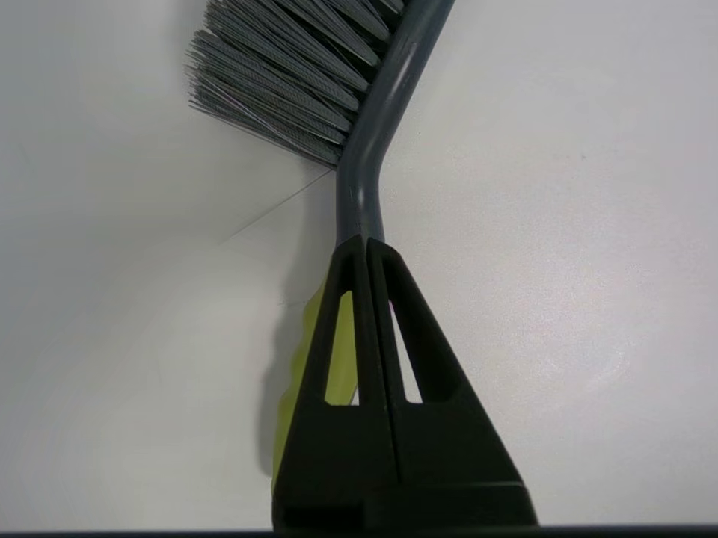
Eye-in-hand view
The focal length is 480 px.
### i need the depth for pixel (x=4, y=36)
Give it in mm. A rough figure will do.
194 mm

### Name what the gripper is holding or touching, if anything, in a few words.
Possibly the brush's handle

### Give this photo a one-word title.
Brush

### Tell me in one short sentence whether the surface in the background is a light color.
Yes, the surface is whitish.

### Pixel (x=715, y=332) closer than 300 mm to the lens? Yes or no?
yes

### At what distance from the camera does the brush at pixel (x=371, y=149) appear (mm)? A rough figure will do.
160 mm

